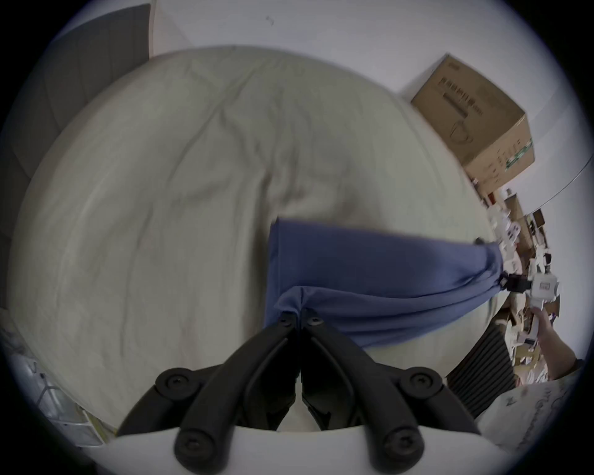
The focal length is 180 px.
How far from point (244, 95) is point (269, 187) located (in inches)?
8.30

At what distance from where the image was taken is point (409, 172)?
0.891 feet

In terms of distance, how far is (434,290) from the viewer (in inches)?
7.73

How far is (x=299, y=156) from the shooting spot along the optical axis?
0.194 meters

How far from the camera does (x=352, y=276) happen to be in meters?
0.159

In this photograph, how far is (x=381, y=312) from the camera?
159mm

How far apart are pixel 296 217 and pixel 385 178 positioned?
166 mm

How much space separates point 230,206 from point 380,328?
0.637 ft

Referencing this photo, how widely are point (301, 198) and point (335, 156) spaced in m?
0.094

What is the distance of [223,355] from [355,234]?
16.0 cm

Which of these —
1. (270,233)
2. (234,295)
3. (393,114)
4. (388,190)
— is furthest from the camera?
(393,114)

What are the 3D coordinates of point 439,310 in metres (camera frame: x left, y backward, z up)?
(-0.214, -0.194, -0.110)

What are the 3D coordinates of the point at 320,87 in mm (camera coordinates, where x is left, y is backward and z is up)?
(-56, -320, 363)

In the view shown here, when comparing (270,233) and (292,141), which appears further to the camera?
(292,141)

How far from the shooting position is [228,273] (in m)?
0.127

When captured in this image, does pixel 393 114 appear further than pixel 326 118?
Yes

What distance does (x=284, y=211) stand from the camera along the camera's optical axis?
160 mm

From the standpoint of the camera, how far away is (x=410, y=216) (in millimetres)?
218

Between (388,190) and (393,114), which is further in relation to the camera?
(393,114)

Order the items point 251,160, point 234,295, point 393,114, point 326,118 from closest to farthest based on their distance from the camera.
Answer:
point 234,295
point 251,160
point 326,118
point 393,114

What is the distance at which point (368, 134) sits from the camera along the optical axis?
0.904 feet

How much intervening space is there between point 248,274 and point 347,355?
3.71 inches

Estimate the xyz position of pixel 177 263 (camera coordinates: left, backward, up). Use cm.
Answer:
(9.4, -11.7, -2.0)
